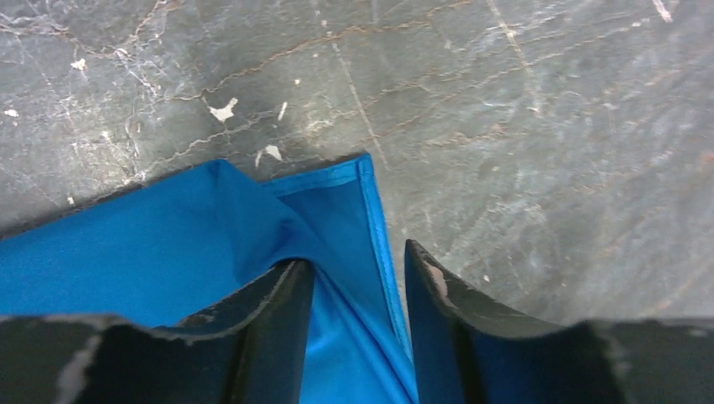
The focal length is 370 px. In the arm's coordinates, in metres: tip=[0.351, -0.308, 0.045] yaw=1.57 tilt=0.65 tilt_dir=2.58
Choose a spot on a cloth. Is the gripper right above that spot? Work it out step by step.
Cloth: at (150, 256)
Spot straight below the gripper: (337, 225)
Offset right in the picture ≈ -0.079 m
Offset up in the picture ≈ 0.000 m
Picture right, in the arm's axes = (cos(yaw), sin(yaw)) = (cos(1.57), sin(1.57)) = (0.001, 1.000)
Picture up, in the arm's axes = (-sin(yaw), cos(yaw)) = (-1.000, 0.001)
Move = offset right * picture right + offset up * picture up = -0.079 * (0.001, 1.000) + 0.000 * (-1.000, 0.001) = (0.000, -0.079) m
Target = tip + move = (0.351, -0.308) + (0.000, -0.079) = (0.351, -0.387) m
Distance to move = sqrt(0.000^2 + (-0.079)^2) = 0.079 m
Lined up (within 0.02 m)? 0.079 >= 0.02, so no
